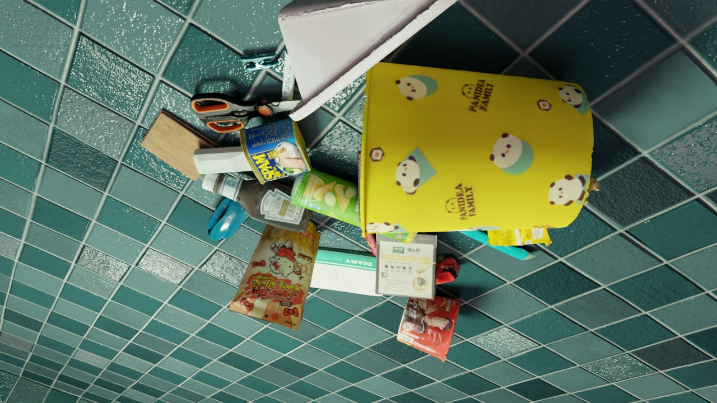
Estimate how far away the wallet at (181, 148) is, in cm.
88.2
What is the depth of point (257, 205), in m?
0.89
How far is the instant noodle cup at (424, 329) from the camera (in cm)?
109.4
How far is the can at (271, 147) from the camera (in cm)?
79.9
